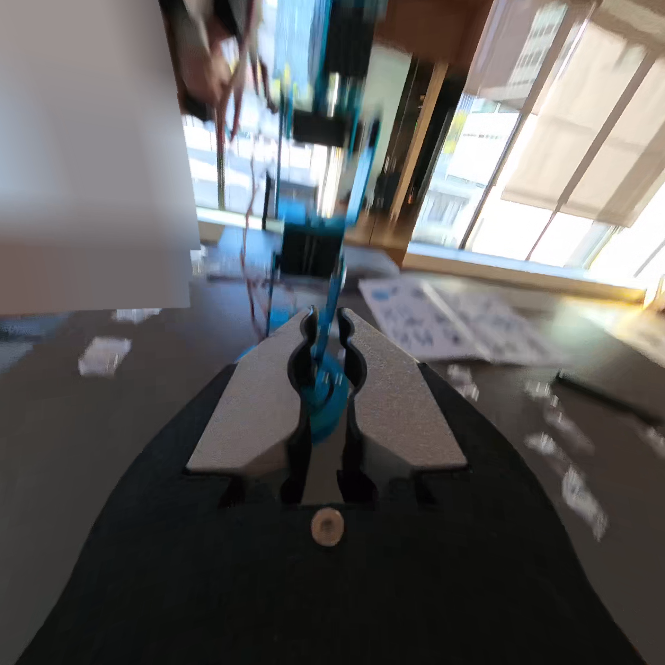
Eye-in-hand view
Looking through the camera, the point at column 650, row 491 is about 0.354 metres away.
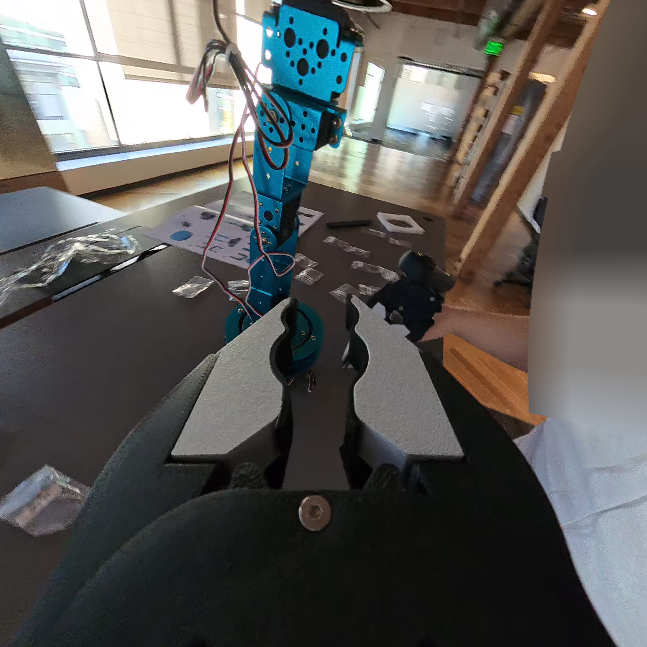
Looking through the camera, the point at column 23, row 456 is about 0.256 metres away.
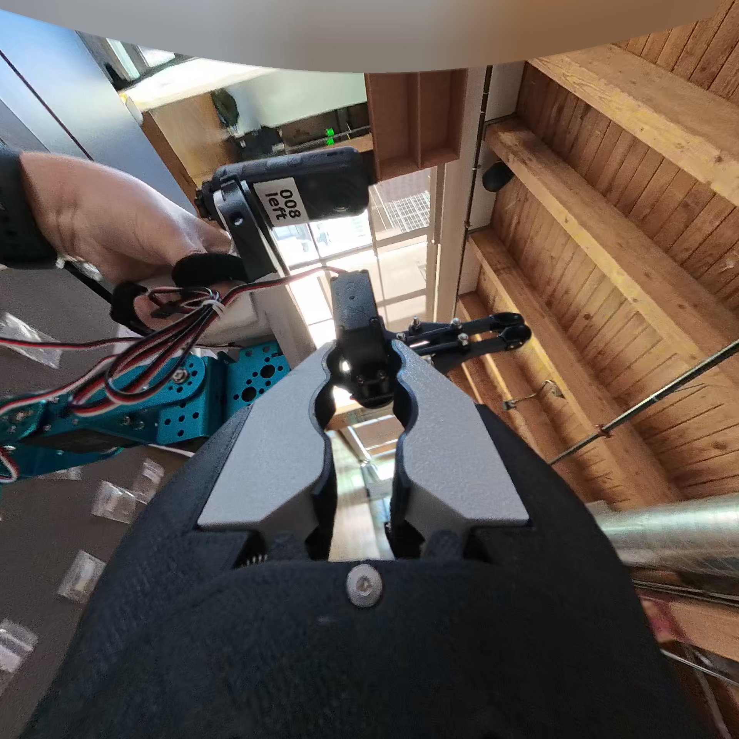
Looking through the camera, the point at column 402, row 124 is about 2.853 metres away.
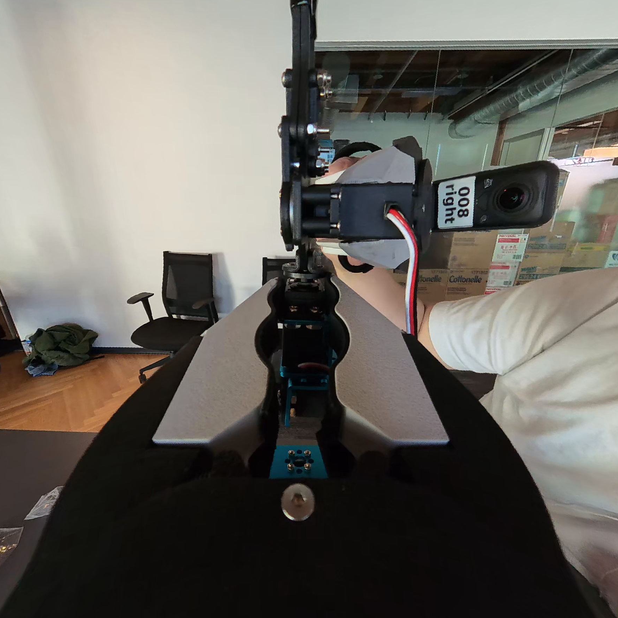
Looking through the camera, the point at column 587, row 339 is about 0.323 metres away.
